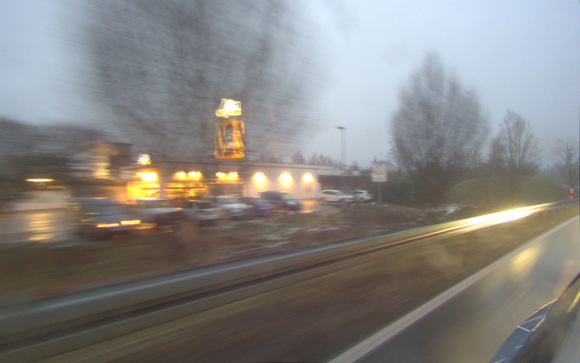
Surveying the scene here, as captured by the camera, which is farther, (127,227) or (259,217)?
(259,217)

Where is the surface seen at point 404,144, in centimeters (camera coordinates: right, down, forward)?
(506, -140, 1279)

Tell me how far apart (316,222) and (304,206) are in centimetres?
842

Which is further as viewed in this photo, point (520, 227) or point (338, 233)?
point (338, 233)

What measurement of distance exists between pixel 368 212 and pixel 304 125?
2048 centimetres

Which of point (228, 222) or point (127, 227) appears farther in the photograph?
point (228, 222)

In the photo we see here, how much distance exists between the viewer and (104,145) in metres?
5.14

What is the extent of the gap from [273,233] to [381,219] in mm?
9319

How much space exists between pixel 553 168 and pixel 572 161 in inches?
1068

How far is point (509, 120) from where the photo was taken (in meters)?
21.3

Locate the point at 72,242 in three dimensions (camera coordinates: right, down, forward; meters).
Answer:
(-9.43, 2.74, 13.20)

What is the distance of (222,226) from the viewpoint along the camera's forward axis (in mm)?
18180

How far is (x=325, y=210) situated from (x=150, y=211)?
23.4m

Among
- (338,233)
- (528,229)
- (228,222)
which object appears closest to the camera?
(528,229)

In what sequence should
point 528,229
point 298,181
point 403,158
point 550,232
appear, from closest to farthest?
point 550,232 < point 528,229 < point 403,158 < point 298,181

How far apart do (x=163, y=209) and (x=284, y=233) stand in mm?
12621

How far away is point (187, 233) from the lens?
16.2 meters

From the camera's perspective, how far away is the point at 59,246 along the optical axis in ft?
40.7

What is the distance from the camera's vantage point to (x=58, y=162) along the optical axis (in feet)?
39.4

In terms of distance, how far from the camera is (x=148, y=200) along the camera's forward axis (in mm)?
5294

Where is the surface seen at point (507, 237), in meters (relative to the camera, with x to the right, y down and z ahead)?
(6.14, 1.60, 8.32)

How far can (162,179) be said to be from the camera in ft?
18.5

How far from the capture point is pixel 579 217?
43.8 ft
